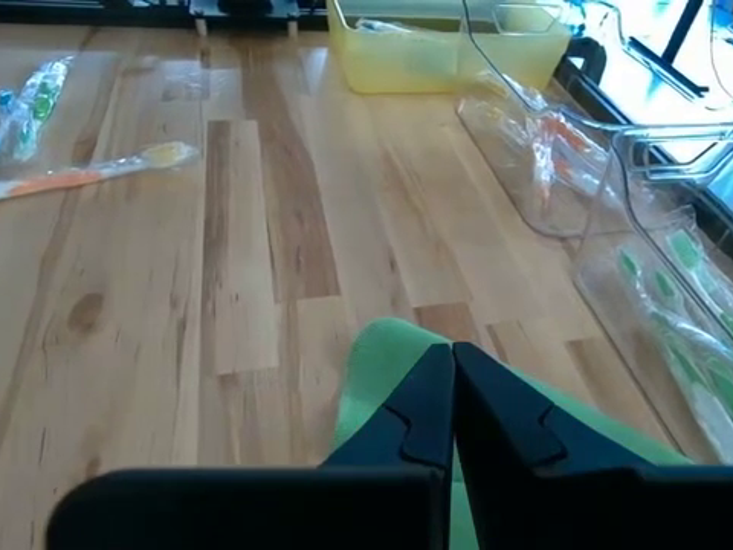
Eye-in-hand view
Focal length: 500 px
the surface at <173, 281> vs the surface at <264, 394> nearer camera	The surface at <264, 394>.
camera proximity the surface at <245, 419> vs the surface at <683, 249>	The surface at <245, 419>.
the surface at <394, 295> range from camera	0.332 metres.
